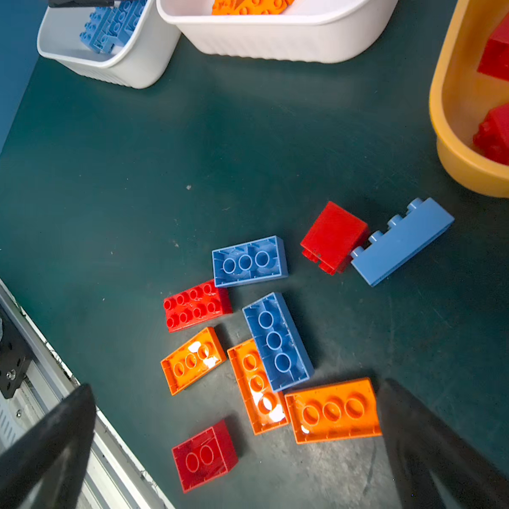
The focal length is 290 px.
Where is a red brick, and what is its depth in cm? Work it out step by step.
Location: (331, 238)
Opposite edges: (313, 225), (351, 251)
Span in pixels = √((351 - 313)² + (251 - 225)²) = 46 px
Actual span ≈ 3.3 cm
Distance from the camera = focal length · actual span / span in pixels = 290 · 3.3 / 46 = 20.8 cm
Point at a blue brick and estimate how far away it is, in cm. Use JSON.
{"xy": [402, 239], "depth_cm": 19.2}
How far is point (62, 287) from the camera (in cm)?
40.2
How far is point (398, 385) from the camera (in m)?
0.088
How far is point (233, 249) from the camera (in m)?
0.262
